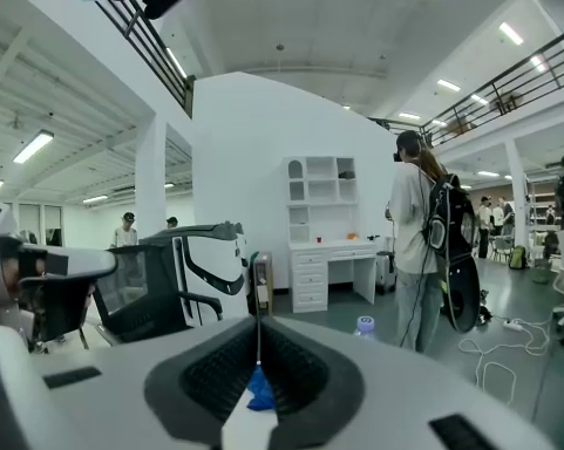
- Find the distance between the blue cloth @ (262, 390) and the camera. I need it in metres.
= 0.30
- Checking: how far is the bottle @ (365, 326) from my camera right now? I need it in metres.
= 0.29
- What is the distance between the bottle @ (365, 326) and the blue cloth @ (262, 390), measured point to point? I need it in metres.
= 0.26
